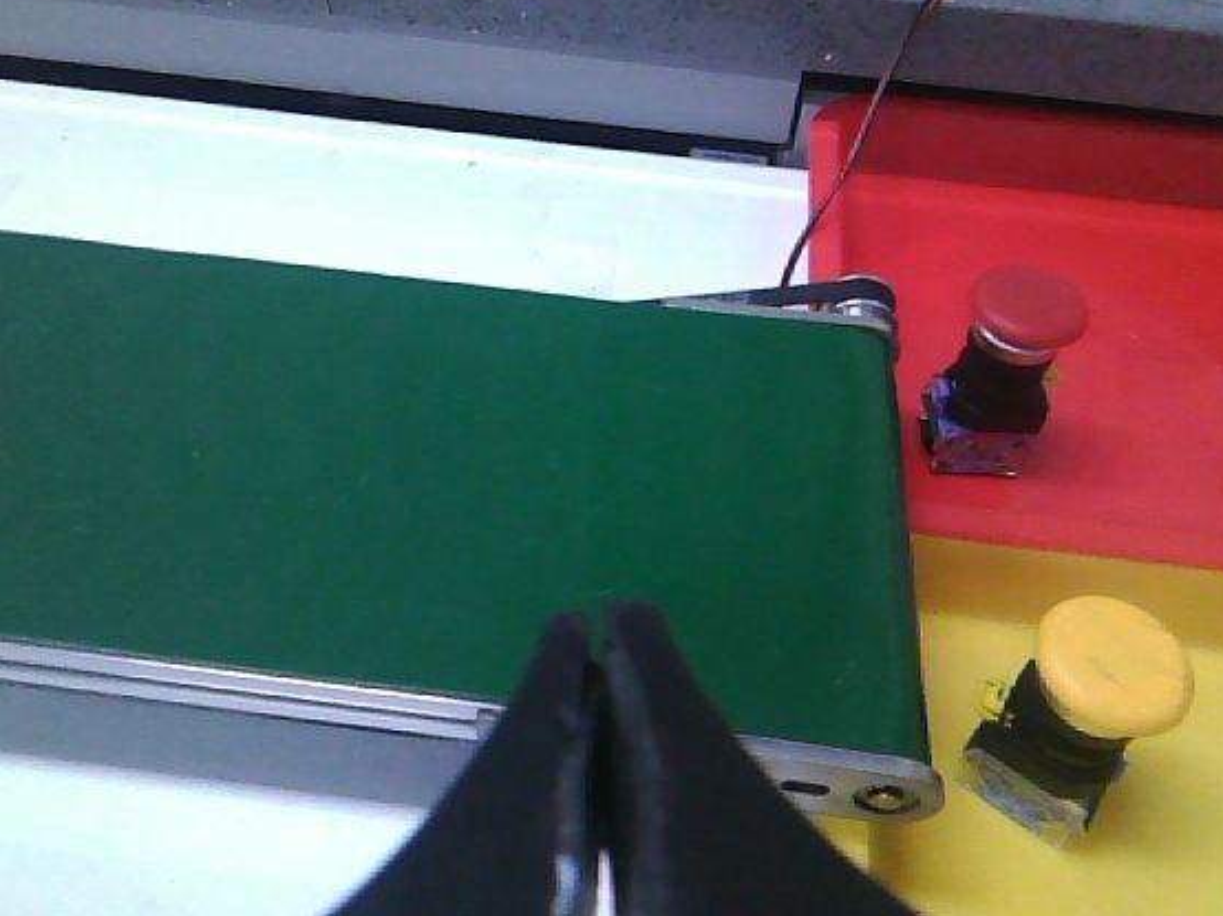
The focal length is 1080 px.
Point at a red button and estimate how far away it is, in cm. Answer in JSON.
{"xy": [1027, 307], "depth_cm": 35.7}
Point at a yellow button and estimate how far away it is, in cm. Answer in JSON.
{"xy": [1115, 672], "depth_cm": 27.0}
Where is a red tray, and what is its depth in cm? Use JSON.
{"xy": [1168, 458], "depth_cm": 41.7}
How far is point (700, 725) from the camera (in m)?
0.089
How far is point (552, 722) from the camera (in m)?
0.090
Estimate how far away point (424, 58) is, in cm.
52.6
